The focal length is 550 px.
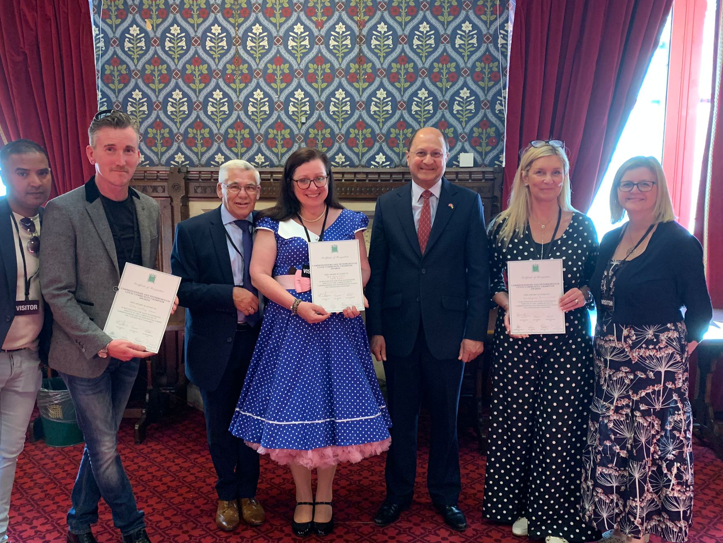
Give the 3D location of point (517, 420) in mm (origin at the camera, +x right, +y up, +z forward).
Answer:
(673, -643, 2402)

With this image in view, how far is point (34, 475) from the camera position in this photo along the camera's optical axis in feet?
9.86

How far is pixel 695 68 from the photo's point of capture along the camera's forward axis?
3872 millimetres

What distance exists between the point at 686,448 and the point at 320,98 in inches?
119

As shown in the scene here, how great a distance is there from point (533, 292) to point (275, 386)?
1113 mm

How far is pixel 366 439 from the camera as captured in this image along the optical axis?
2.25 metres

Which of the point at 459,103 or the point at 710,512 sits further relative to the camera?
the point at 459,103

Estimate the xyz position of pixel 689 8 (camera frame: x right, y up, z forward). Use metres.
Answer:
(2.19, 1.75, 3.84)

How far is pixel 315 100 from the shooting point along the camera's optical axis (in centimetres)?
393

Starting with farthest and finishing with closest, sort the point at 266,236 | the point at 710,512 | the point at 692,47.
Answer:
1. the point at 692,47
2. the point at 710,512
3. the point at 266,236

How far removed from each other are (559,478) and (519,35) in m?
2.79

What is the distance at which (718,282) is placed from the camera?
12.5 ft

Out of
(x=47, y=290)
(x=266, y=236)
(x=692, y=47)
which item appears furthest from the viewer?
(x=692, y=47)

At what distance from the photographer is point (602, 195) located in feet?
13.4

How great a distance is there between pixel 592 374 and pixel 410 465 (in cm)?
90

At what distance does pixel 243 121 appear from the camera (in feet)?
13.0

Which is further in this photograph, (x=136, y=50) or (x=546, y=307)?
(x=136, y=50)

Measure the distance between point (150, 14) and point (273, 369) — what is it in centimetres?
298

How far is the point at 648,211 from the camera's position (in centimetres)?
223

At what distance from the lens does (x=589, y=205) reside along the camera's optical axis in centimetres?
380

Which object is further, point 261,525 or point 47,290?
point 261,525

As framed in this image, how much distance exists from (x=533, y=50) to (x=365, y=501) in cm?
298

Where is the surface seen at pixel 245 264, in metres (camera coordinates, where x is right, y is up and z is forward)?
(-0.51, 0.03, 2.41)
